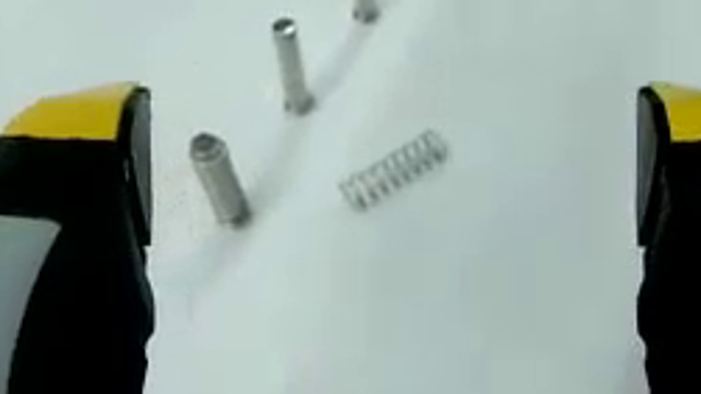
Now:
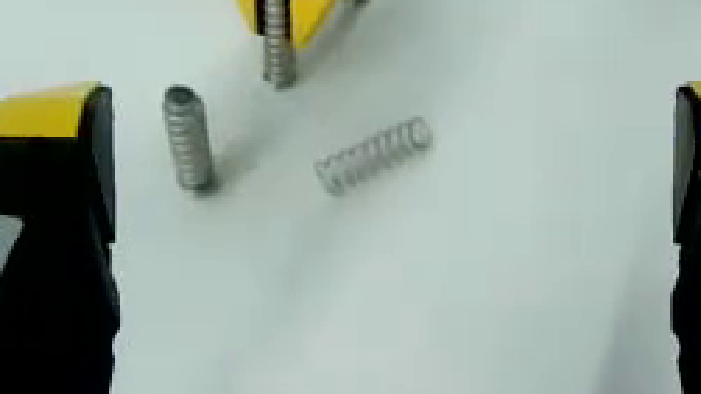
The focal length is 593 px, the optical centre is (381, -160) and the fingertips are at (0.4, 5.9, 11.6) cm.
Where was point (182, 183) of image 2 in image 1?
[218, 216]
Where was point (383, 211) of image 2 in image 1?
[403, 225]
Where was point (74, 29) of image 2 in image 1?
[105, 79]
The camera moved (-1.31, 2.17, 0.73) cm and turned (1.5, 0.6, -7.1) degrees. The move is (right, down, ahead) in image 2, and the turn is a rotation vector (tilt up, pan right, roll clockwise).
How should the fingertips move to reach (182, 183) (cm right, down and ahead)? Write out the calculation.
Same point in image 1: (218, 216)
Lens distortion: too large to triangulate
Estimated depth ≈ 20.5 cm
Right of the camera ≈ -8.2 cm
Down from the camera ≈ 14.1 cm
Offset = (right, down, depth) - fingertips = (-8.2, 14.1, 20.5) - (0.4, 5.9, 11.6) = (-8.6, 8.2, 8.9) cm
If I closed now, would that point be between the fingertips? no
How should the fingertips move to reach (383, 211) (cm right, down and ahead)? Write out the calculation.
Same point in image 1: (403, 225)
Lens distortion: too large to triangulate
Estimated depth ≈ 21.0 cm
Right of the camera ≈ 0.1 cm
Down from the camera ≈ 15.3 cm
Offset = (right, down, depth) - fingertips = (0.1, 15.3, 21.0) - (0.4, 5.9, 11.6) = (-0.3, 9.4, 9.4) cm
If I closed now, would that point be between the fingertips? no
